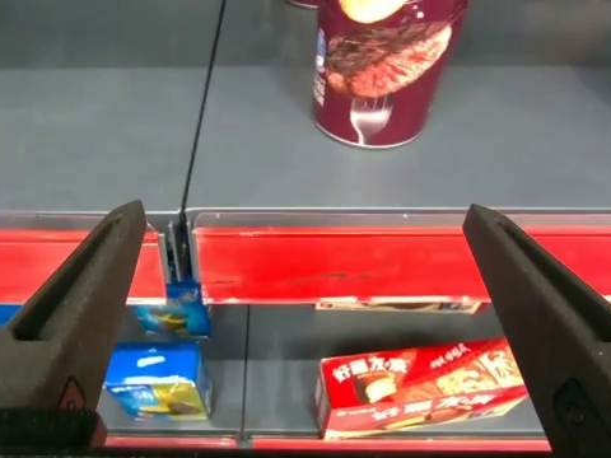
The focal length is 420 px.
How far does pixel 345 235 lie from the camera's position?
0.642ft

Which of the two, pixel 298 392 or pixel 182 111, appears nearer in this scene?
pixel 182 111

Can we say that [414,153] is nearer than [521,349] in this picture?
No

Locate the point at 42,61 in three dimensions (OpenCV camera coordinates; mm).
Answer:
(-183, -117, 275)

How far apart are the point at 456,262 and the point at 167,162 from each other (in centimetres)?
15.7

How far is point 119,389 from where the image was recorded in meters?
0.43

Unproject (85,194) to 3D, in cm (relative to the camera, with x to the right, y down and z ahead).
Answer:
(-11.1, -1.8, 20.2)

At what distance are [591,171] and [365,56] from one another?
0.14 m

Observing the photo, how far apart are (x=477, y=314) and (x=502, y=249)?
56.0cm

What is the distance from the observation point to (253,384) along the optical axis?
547 millimetres

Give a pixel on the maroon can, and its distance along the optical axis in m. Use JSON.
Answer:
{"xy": [390, 76], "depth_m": 0.197}

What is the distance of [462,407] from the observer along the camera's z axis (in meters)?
0.48

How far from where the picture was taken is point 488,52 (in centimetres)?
30.0

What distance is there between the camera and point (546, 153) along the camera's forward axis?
0.768 ft

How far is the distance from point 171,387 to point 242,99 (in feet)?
1.05

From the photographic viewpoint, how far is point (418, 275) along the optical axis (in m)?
0.21

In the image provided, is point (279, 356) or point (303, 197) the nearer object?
point (303, 197)

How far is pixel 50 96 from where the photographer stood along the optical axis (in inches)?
9.89
